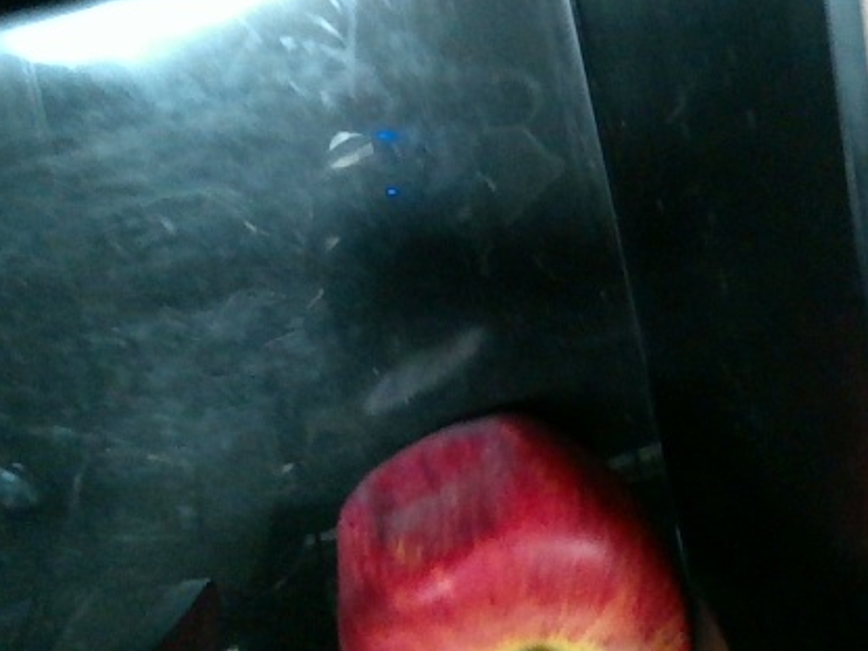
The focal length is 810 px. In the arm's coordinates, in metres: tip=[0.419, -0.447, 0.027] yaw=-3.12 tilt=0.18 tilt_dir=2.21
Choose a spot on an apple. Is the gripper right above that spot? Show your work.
Apple: at (516, 635)
Where the gripper would land: (460, 596)
Error right in the picture ~ 0.009 m
Error up in the picture ~ 0.009 m (measured in the arm's xy plane; from this camera angle, the point appears below the landing spot)
Picture right, in the arm's axes = (cos(yaw), sin(yaw)) = (cos(-3.12), sin(-3.12)) = (-1.000, -0.022)
Picture up, in the arm's axes = (-sin(yaw), cos(yaw)) = (0.022, -1.000)
Move = error right * picture right + error up * picture up = 0.009 * (-1.000, -0.022) + 0.009 * (0.022, -1.000) = (-0.009, -0.009) m
Target = tip + move = (0.419, -0.447) + (-0.009, -0.009) = (0.410, -0.456) m
Length of the move = sqrt((-0.009)**2 + (-0.009)**2) = 0.013 m
Lined up (within 0.02 m)? 0.013 < 0.02, so yes
